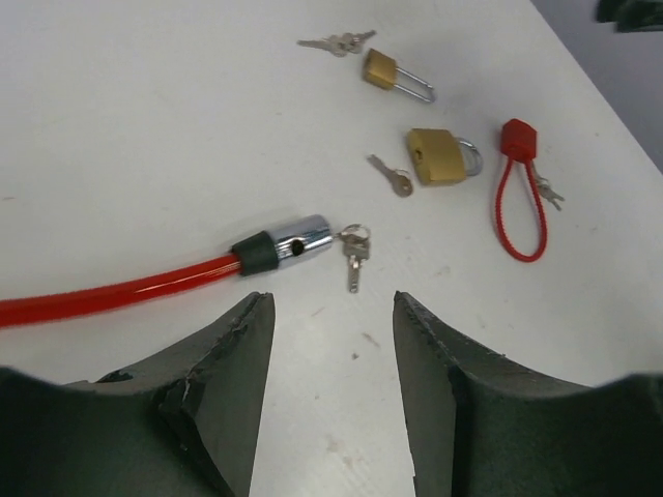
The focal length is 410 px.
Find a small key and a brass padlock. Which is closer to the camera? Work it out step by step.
Small key: at (355, 245), depth ≈ 27.8 cm
Brass padlock: at (433, 149), depth ≈ 32.6 cm
Comparison: 27.8 < 32.6
Answer: small key
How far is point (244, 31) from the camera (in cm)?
30.8
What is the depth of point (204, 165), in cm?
25.7
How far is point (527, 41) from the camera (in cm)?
48.5
